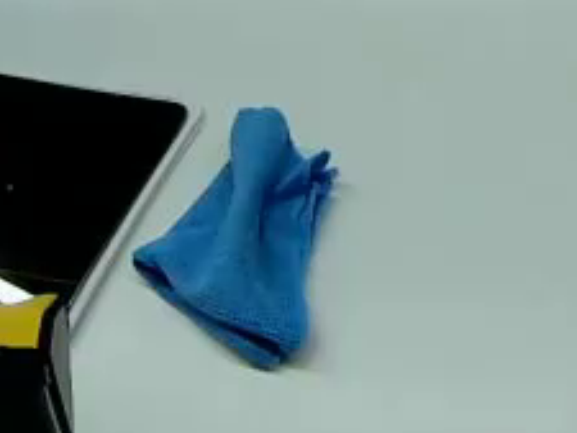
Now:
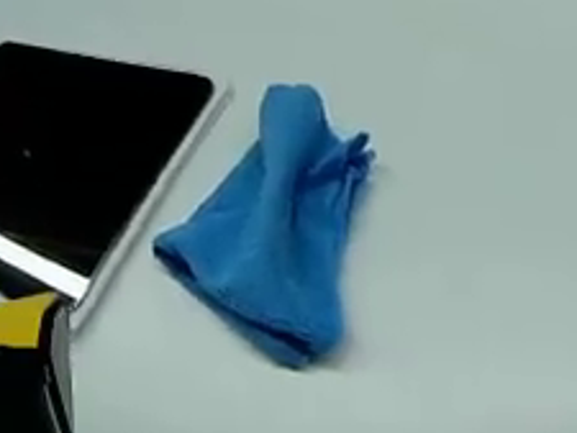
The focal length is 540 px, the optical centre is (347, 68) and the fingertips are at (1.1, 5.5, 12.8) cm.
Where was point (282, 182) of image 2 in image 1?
[250, 198]
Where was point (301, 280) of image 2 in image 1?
[269, 285]
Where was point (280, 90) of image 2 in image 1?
[249, 114]
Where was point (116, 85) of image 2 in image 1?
[96, 113]
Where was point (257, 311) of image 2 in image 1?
[229, 313]
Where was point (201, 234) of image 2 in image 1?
[177, 245]
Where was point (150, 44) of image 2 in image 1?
[128, 73]
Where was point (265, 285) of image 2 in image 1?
[235, 289]
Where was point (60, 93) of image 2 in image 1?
[42, 122]
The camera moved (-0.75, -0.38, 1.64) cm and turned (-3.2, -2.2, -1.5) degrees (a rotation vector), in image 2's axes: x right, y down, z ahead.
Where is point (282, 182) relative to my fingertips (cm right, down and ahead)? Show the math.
Same point in image 1: (250, 198)
Lens distortion: too large to triangulate
Depth ≈ 21.7 cm
Right of the camera = (x - centre x) × depth / focal length = (282 - 347) × 21.7 / 540 = -2.6 cm
Down from the camera = (y - centre y) × depth / focal length = (182 - 68) × 21.7 / 540 = 4.6 cm
Offset = (right, down, depth) - fingertips = (-2.6, 4.6, 21.7) - (1.1, 5.5, 12.8) = (-3.7, -0.9, 8.9) cm
If I closed now, would that point be between the fingertips? no
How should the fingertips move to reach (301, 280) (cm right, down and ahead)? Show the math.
Same point in image 1: (269, 285)
Lens distortion: too large to triangulate
Depth ≈ 19.0 cm
Right of the camera ≈ -1.7 cm
Down from the camera ≈ 7.9 cm
Offset = (right, down, depth) - fingertips = (-1.7, 7.9, 19.0) - (1.1, 5.5, 12.8) = (-2.8, 2.4, 6.2) cm
If I closed now, would that point be between the fingertips? no
